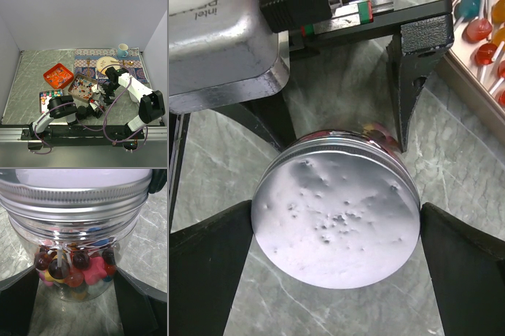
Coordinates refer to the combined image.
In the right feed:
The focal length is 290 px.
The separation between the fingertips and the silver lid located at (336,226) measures 1.4 centimetres.
